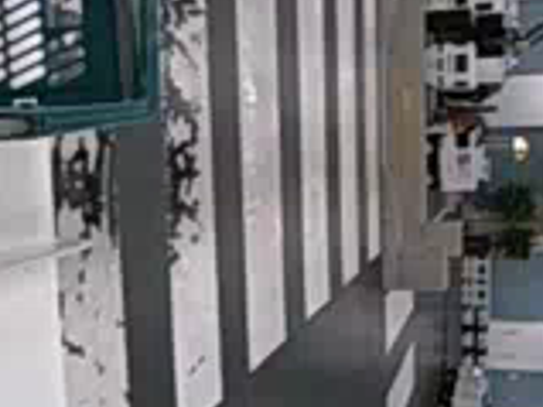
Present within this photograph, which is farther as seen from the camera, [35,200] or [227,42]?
[227,42]

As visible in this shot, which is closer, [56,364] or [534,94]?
[56,364]

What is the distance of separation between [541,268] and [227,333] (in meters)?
12.05

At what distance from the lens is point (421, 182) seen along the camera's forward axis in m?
7.46

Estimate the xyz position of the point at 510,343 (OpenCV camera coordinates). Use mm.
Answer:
(4571, 2690, 14083)

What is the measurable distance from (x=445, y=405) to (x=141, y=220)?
1036.2cm

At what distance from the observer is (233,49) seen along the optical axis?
10.214 ft

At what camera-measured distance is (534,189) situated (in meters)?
13.80

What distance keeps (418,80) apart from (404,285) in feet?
7.05

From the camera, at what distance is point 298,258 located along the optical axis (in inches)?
158.06

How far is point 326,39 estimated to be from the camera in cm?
462.1

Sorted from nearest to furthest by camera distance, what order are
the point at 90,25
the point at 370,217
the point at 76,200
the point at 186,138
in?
the point at 90,25
the point at 76,200
the point at 186,138
the point at 370,217

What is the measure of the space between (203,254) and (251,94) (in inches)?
33.87

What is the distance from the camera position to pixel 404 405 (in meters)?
8.07

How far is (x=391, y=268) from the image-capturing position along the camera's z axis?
6730mm

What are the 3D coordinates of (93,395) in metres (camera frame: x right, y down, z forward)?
(-0.496, 0.536, 2.051)

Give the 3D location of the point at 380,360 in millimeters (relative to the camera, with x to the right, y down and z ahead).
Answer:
(977, 1412, 6598)

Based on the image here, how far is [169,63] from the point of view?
252.4 cm

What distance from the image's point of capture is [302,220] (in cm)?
411.4

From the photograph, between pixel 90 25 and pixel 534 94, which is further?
pixel 534 94

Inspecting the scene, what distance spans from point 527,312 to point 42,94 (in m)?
14.57

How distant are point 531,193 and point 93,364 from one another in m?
12.93

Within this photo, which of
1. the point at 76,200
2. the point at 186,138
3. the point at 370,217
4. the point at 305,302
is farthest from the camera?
the point at 370,217
